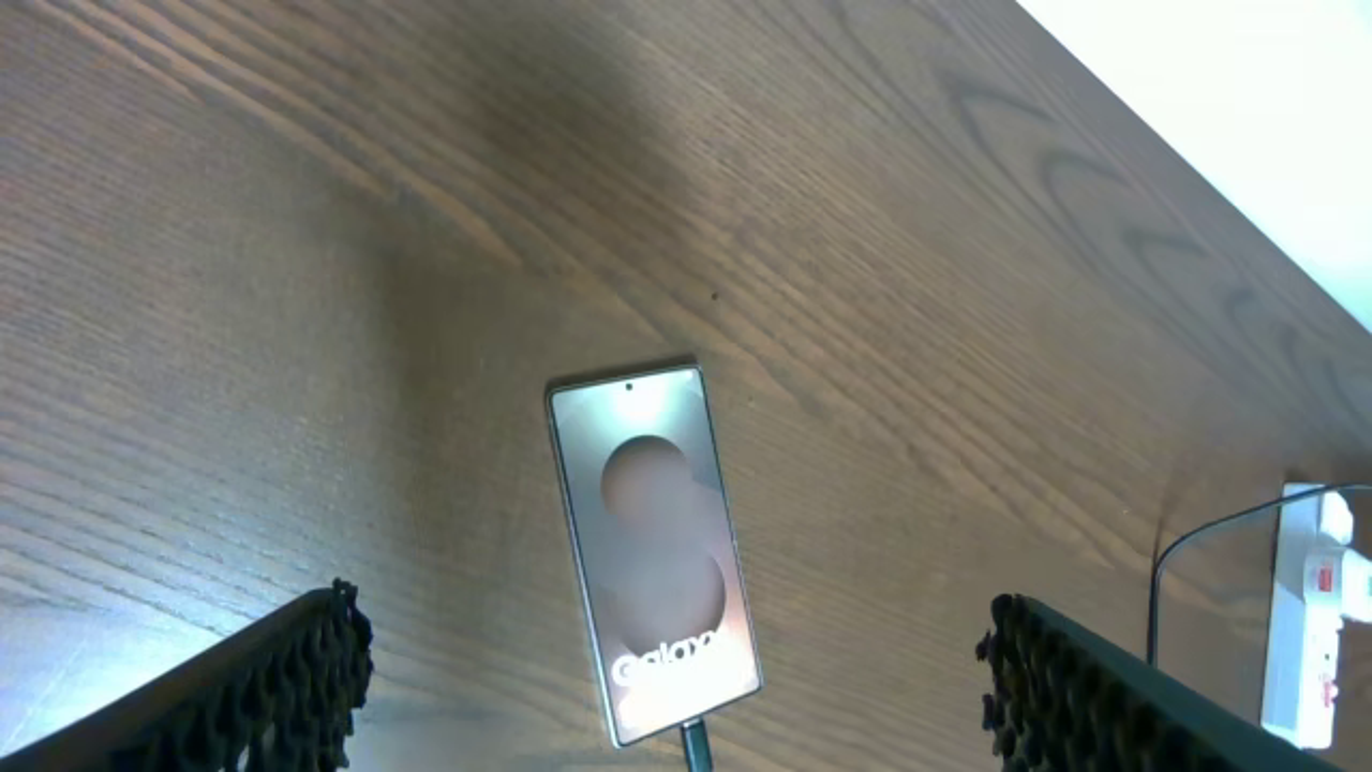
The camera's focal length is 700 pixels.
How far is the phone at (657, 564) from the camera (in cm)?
32.7
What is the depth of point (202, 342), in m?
0.260
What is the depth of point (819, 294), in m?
0.393
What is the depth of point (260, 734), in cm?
8.0
